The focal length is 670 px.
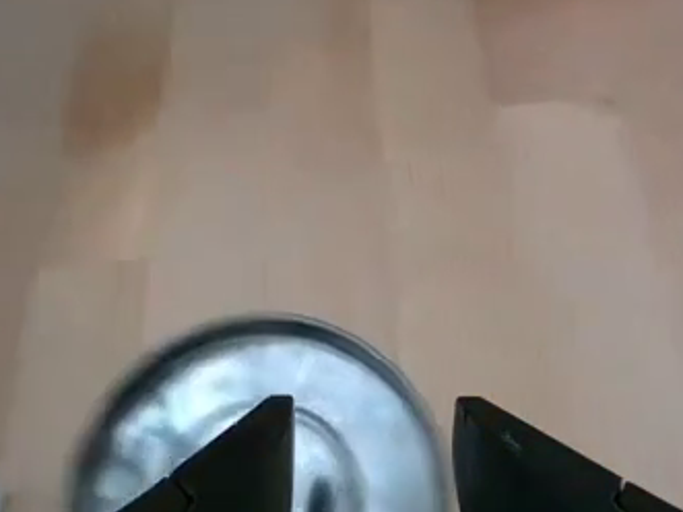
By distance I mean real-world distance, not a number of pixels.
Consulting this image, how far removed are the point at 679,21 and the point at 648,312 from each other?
0.143 m

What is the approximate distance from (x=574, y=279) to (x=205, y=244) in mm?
139

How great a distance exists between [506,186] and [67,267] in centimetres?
17.6

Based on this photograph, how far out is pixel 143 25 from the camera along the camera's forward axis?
32.9cm

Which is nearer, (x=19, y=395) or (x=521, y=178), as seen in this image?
(x=19, y=395)

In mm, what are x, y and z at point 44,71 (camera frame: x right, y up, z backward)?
(-142, 88, -320)

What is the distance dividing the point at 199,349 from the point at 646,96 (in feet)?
0.737

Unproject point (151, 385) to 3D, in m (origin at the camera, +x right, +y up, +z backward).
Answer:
(-0.041, -0.028, -0.139)

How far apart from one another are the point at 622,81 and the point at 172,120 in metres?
0.191

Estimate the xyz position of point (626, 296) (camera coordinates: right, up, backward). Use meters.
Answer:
(0.099, -0.014, -0.238)

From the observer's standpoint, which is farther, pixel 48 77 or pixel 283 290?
pixel 48 77

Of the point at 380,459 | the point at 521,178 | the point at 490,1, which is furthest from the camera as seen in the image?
the point at 490,1

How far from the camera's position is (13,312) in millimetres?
253

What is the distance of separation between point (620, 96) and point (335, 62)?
120mm

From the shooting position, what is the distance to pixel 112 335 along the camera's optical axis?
0.805 feet

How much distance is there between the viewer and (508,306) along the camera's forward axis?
0.239 m

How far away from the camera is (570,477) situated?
0.075m

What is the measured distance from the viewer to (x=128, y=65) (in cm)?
31.7

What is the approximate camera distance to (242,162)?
0.282 m

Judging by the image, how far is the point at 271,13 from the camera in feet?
1.067

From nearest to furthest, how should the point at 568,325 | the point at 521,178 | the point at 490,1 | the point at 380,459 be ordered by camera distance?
the point at 380,459
the point at 568,325
the point at 521,178
the point at 490,1

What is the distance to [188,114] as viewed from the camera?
298mm

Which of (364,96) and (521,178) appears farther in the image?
(364,96)
